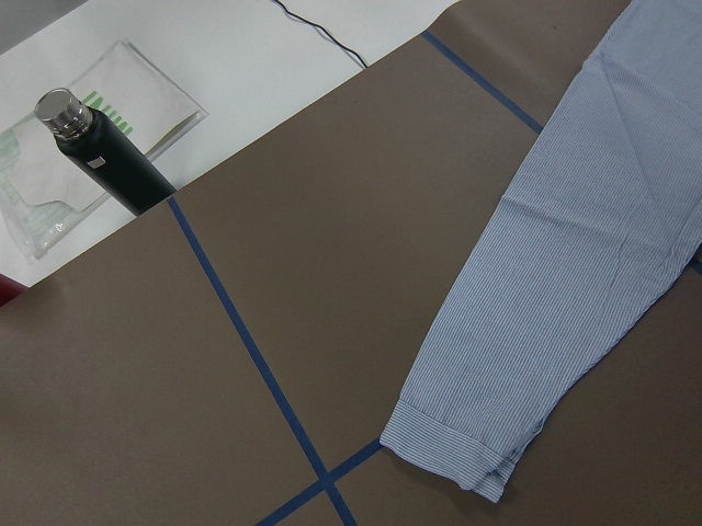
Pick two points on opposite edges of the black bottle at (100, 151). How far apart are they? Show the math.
True size ~ 6.8 cm
Opposite edges: (82, 170), (121, 131)
Size in pixels = sqrt((121 - 82)**2 + (170 - 131)**2) = 55 px
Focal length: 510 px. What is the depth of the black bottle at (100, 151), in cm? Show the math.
Distance from the camera = focal length * true size / size in pixels = 510 * 6.8 / 55 = 63.1 cm
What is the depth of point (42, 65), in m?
0.99
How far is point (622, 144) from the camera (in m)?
0.56
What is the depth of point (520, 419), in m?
0.46
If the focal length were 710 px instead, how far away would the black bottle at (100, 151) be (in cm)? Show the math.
Distance from the camera = focal length * true size / size in pixels = 710 * 6.8 / 55 = 87.8 cm
